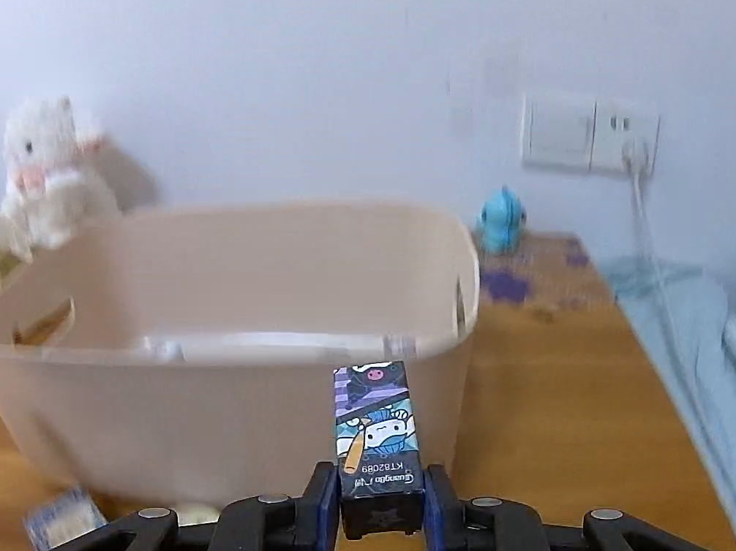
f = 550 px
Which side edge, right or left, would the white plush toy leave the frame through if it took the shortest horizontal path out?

left

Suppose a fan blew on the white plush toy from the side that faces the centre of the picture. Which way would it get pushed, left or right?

left

